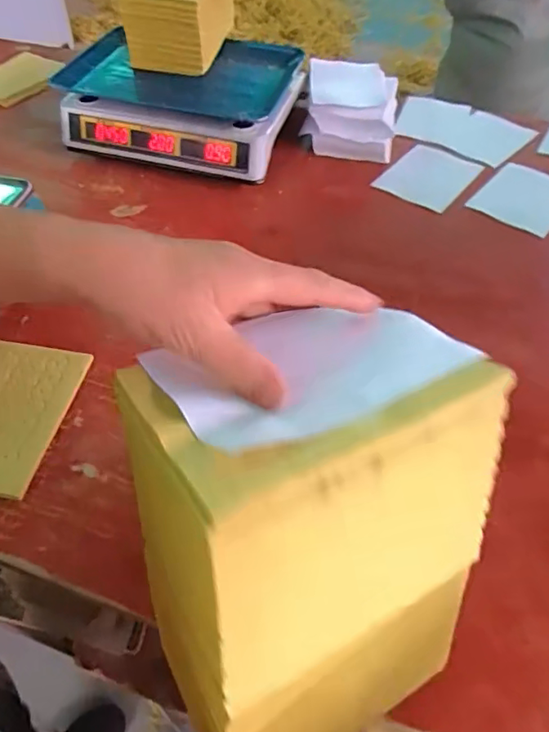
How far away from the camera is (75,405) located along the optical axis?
527 mm

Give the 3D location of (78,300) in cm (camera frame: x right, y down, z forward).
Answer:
(-10.0, -3.4, 26.7)

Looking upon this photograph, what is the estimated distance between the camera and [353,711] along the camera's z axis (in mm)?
345

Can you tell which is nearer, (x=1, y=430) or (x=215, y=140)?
(x=1, y=430)

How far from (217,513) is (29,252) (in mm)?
160

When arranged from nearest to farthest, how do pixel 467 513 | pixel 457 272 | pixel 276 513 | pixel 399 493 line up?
pixel 276 513 → pixel 399 493 → pixel 467 513 → pixel 457 272

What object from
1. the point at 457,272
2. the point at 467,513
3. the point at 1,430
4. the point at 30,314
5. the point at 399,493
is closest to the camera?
the point at 399,493

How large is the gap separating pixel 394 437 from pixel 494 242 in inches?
21.43

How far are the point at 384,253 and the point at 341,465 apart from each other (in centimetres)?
51.3

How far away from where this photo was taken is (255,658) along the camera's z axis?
0.255 m

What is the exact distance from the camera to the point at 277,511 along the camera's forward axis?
0.717ft

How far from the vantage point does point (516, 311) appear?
0.610 m

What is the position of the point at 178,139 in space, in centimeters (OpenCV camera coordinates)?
(-13.5, -31.8, 72.4)

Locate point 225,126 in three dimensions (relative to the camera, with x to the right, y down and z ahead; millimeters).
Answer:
(-67, -324, 698)

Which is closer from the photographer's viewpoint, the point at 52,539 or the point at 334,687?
the point at 334,687

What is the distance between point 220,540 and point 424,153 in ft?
2.546

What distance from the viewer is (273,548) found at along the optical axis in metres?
0.227

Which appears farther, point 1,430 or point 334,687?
point 1,430

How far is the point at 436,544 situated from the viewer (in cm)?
29.2

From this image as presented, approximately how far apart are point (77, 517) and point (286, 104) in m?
0.617

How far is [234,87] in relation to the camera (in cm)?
74.5

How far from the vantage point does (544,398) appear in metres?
0.539

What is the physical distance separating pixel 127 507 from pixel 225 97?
57.0cm
